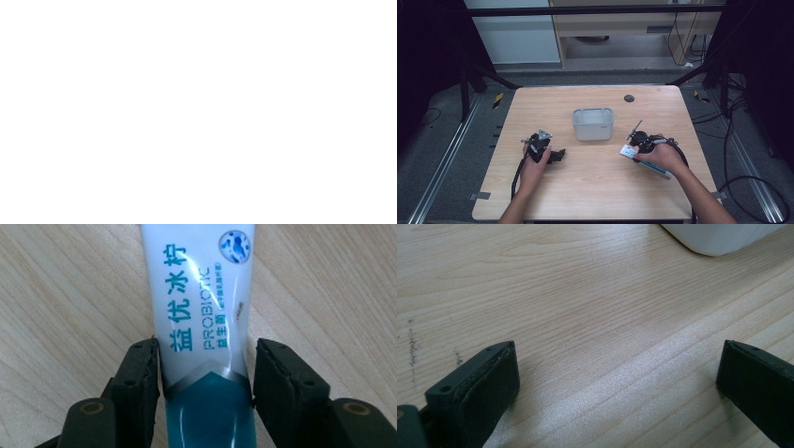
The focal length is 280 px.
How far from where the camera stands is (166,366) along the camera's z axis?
0.280 feet

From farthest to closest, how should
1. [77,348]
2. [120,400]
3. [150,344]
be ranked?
[77,348] > [150,344] > [120,400]

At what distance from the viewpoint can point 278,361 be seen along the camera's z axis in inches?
3.16

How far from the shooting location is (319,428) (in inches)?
2.73

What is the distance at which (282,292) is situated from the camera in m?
0.117

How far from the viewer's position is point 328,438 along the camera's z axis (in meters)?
0.066

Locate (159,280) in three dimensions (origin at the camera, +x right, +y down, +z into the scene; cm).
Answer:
(-1.4, -2.0, 9.9)

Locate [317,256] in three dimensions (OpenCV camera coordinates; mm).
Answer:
(49, -33, 117)

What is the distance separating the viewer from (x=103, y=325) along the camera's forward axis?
11.2cm

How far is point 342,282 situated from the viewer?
4.68 inches

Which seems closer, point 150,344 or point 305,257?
point 150,344

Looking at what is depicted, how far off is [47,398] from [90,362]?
24 millimetres

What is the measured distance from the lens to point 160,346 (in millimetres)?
87

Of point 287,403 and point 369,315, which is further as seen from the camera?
point 369,315

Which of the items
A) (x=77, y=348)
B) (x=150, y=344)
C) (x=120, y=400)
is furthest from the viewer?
(x=77, y=348)

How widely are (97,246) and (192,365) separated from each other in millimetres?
61

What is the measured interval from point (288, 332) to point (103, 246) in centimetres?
8.3

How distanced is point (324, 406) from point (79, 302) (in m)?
0.094

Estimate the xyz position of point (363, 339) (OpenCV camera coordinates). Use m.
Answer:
(0.070, 0.002, 0.121)

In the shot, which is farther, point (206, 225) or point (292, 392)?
point (206, 225)

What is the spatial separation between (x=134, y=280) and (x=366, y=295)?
9.7 centimetres

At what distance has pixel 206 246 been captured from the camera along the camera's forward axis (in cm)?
9.9
